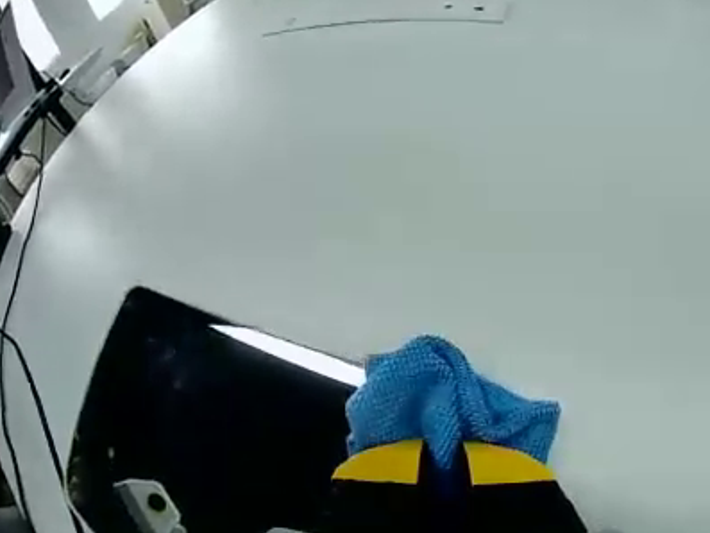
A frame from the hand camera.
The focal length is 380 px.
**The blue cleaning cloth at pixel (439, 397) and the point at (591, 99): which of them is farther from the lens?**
point at (591, 99)

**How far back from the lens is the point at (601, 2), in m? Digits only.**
0.280

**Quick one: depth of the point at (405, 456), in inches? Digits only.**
3.6

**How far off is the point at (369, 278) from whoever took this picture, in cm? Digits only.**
17.4

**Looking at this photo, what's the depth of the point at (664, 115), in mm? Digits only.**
175

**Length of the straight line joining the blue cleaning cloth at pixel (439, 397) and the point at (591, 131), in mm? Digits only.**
184

